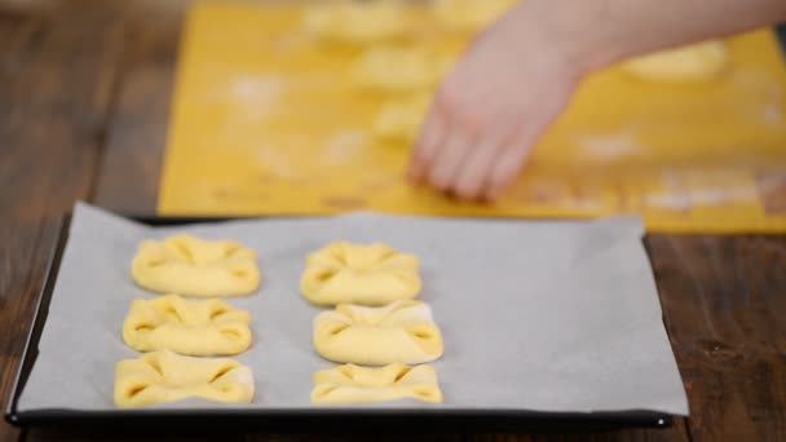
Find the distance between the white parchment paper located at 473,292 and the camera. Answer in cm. about 115.1 centimeters
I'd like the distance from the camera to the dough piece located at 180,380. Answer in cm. about 103.8 centimeters
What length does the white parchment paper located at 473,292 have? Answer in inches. about 15.9 inches
